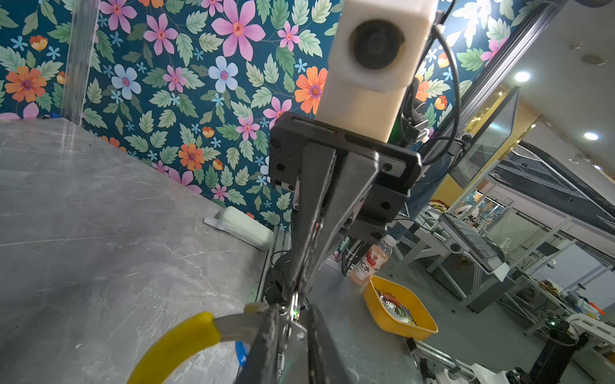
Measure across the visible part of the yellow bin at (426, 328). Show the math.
Real span ≈ 26.0 cm
Edges: (363, 296), (436, 325)
Span in pixels = √((436 - 363)² + (325 - 296)²) = 79 px
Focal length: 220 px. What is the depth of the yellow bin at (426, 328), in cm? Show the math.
Depth = focal length × real span / span in pixels = 220 × 26.0 / 79 = 72.4 cm
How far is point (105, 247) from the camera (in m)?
0.413
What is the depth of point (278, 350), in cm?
6.8
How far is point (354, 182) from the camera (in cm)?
13.1
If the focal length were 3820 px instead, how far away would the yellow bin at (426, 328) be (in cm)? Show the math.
Depth = focal length × real span / span in pixels = 3820 × 26.0 / 79 = 1257.2 cm
